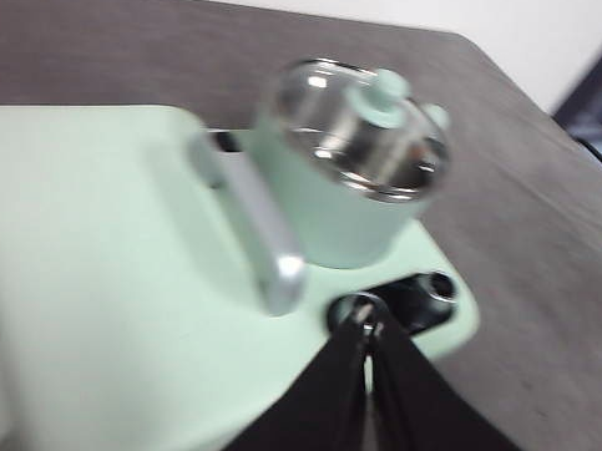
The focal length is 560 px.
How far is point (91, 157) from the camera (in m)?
0.370
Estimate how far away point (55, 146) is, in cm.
36.3
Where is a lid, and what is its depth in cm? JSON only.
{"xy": [349, 117], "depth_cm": 43.0}
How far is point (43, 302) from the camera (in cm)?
29.1
